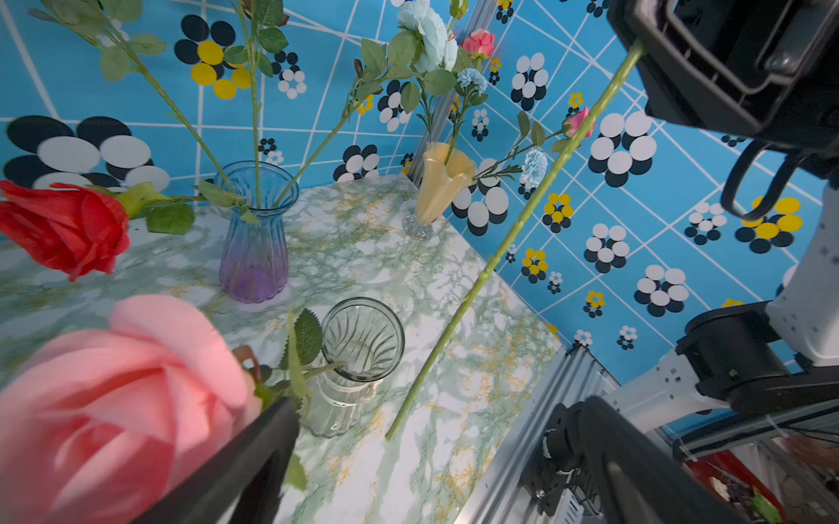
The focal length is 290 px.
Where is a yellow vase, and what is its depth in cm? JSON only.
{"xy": [447, 180], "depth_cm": 66.3}
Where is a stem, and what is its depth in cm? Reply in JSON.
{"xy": [636, 51], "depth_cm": 12.0}
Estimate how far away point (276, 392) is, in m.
0.151
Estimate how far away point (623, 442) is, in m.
0.071
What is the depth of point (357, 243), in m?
0.729
